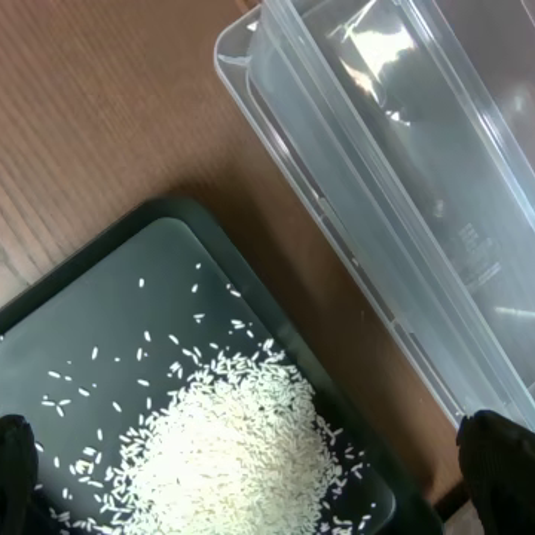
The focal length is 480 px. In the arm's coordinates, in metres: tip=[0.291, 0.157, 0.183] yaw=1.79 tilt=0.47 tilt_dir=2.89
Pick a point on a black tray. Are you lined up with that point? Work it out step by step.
Black tray: at (167, 245)
Where the gripper would land: (167, 314)
Offset right in the image: about 0.000 m
Offset up in the image: about 0.040 m
Image right, in the arm's axes = (cos(yaw), sin(yaw)) = (cos(1.79), sin(1.79)) = (-0.217, 0.976)
Image up, in the arm's axes = (-sin(yaw), cos(yaw)) = (-0.976, -0.217)
Move = offset right * image right + offset up * image up = 0.000 * (-0.217, 0.976) + 0.040 * (-0.976, -0.217) = (-0.039, -0.009) m
Goal = tip + move = (0.291, 0.157) + (-0.039, -0.009) = (0.252, 0.148) m
Length of the move = sqrt((-0.039)^2 + (-0.009)^2) = 0.040 m
Lined up (within 0.02 m)? 0.040 >= 0.02, so no
